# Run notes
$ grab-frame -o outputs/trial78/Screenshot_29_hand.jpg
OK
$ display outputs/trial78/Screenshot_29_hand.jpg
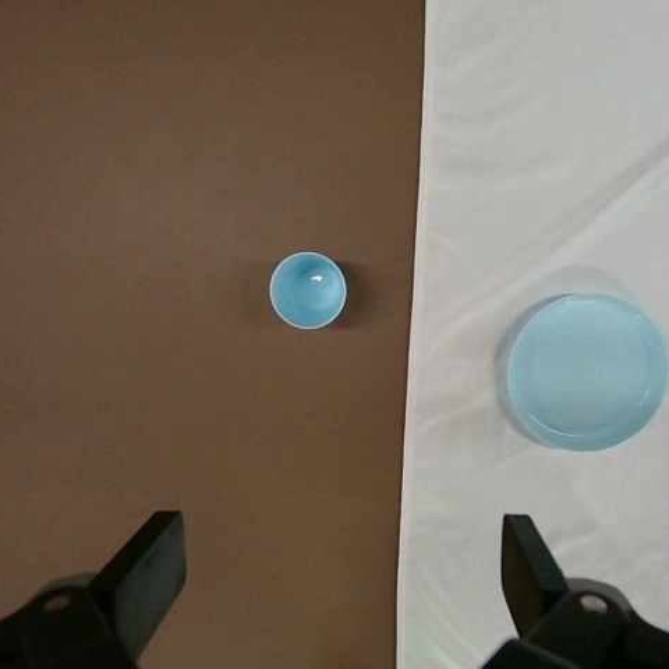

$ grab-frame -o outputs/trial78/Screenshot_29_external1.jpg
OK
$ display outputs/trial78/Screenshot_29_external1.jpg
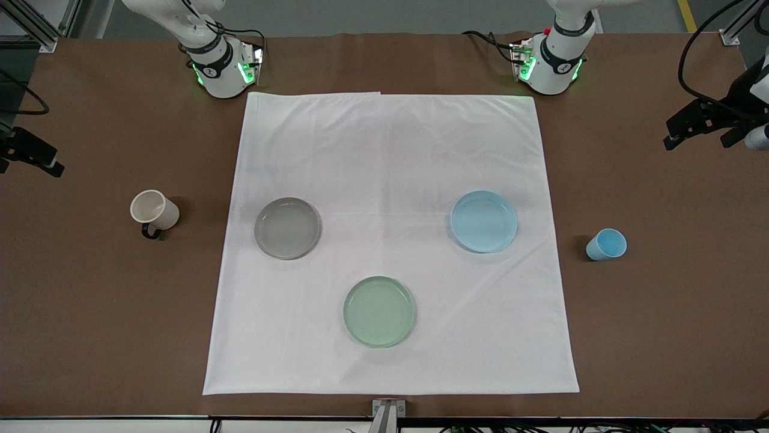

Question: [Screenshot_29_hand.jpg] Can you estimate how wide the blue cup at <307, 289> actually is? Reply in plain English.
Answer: roughly 8.7 centimetres

